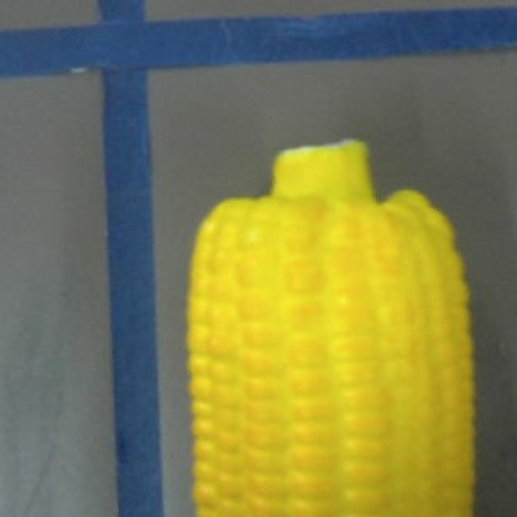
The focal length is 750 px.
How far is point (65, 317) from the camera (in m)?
0.16
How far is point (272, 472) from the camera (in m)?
0.12
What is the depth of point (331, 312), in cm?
11.9
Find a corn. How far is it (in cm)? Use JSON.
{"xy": [331, 344], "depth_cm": 11.9}
